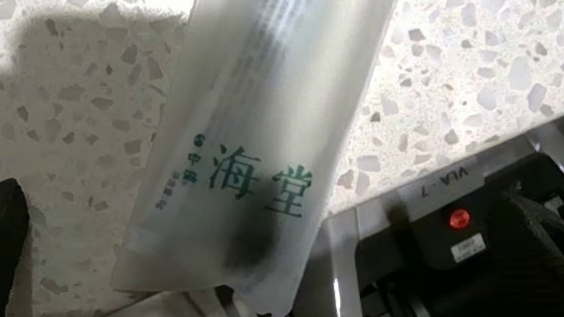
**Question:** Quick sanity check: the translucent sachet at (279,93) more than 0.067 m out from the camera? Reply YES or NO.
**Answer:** YES

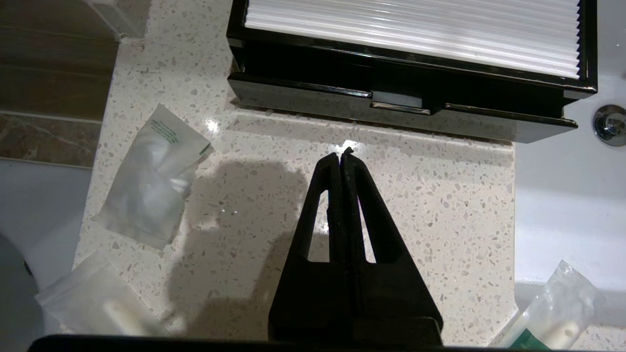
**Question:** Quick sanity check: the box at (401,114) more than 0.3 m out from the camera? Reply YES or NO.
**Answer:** NO

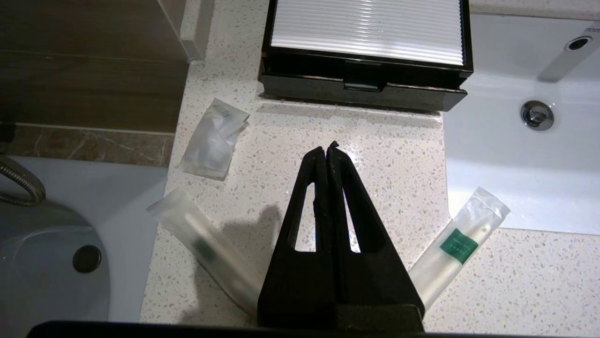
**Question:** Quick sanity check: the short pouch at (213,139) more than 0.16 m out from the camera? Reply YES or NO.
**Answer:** YES

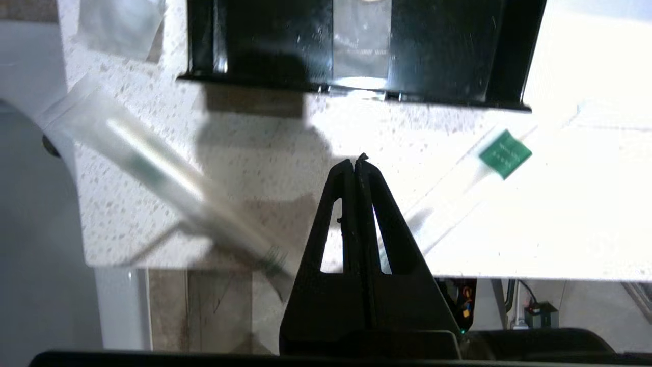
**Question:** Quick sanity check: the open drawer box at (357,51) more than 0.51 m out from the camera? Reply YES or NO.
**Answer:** NO

